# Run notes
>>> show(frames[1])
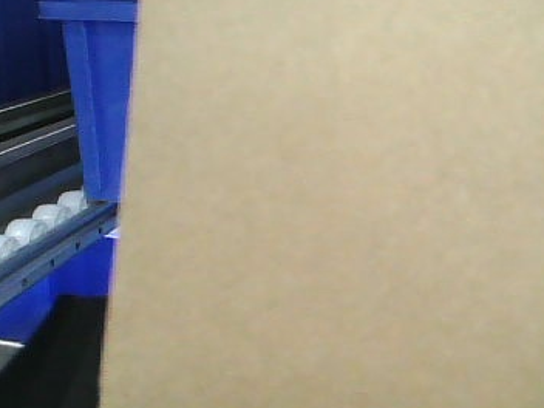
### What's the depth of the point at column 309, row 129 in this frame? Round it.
0.08 meters

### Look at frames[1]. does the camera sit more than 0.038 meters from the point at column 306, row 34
Yes

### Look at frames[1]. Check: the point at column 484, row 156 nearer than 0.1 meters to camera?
Yes

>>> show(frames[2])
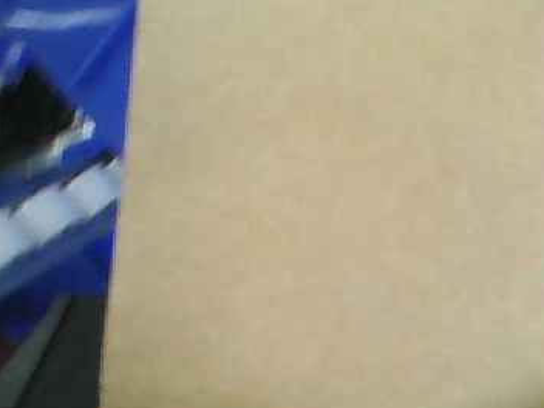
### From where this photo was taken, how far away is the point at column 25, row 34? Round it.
0.43 meters

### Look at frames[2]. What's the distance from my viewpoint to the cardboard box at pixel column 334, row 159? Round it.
0.09 meters

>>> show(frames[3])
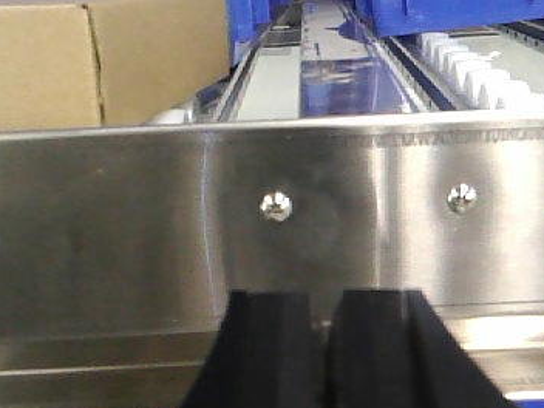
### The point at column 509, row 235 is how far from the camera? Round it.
0.23 meters

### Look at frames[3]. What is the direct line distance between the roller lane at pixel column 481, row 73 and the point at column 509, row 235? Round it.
0.20 meters

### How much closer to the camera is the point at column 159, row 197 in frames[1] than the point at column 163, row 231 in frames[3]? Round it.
0.14 meters

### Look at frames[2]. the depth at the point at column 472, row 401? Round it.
0.09 meters

